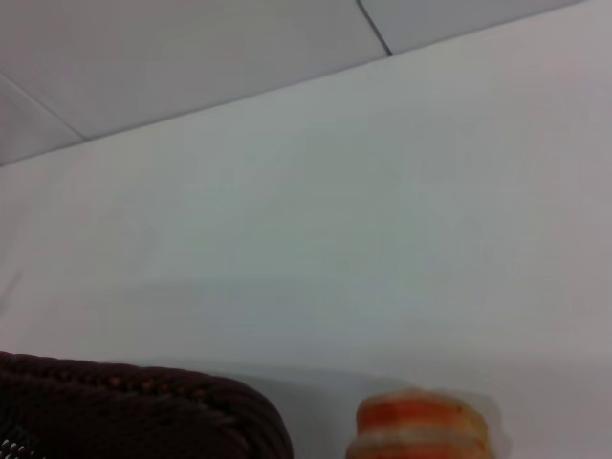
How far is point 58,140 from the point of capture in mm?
680

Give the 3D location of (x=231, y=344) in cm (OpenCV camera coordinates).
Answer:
(-5.0, 7.1, 36.2)

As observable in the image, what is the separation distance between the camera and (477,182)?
1.104 ft

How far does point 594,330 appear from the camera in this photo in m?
0.25

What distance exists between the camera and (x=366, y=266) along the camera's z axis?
1.119ft

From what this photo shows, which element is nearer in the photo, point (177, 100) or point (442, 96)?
point (442, 96)

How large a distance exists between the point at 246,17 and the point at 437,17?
5.80 inches

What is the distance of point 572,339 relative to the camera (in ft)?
0.83

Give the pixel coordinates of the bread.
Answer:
[421,425]

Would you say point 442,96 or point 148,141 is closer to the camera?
point 442,96

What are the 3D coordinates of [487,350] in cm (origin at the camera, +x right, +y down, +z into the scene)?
(8.1, 5.6, 27.2)

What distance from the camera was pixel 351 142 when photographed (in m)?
0.42

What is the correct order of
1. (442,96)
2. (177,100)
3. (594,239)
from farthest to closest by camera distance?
1. (177,100)
2. (442,96)
3. (594,239)

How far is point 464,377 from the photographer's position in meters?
0.27

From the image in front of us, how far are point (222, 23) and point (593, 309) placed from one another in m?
0.35

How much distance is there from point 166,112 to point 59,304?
21.0cm

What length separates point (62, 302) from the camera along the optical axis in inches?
19.75

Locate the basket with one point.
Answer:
(143, 411)

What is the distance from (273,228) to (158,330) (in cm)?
10.8
